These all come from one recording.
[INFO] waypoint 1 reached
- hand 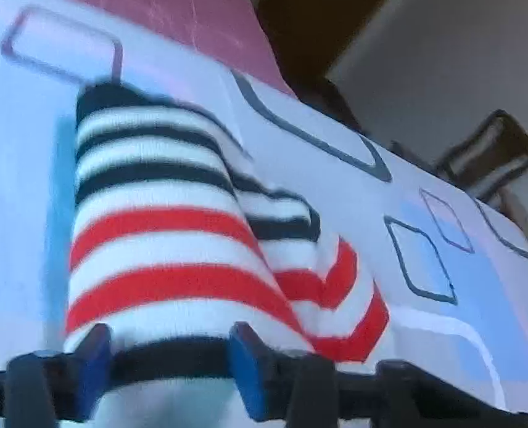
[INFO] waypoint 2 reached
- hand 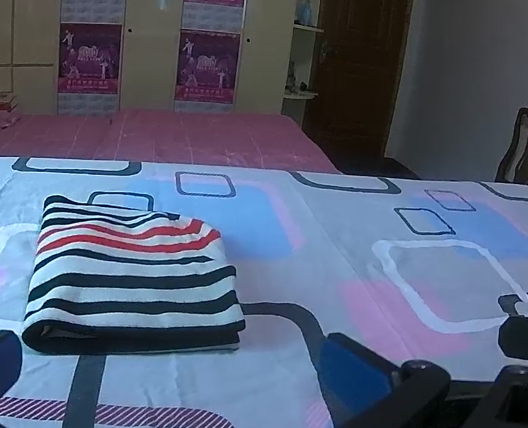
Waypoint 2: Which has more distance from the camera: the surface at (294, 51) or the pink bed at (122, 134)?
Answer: The surface at (294, 51)
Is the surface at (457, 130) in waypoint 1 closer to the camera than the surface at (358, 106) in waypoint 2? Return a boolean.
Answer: True
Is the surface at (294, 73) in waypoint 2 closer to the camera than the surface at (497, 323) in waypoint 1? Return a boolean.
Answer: False
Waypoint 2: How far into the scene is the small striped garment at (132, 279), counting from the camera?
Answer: 0.421 m
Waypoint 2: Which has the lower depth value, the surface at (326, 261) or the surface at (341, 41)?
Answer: The surface at (326, 261)
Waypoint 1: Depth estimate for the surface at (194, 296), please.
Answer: 0.166 m
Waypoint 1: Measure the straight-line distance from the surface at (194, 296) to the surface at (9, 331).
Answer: 0.088 m
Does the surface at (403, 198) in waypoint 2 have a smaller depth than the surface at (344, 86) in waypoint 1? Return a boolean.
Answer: True
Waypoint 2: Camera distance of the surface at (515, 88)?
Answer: 2.498 m
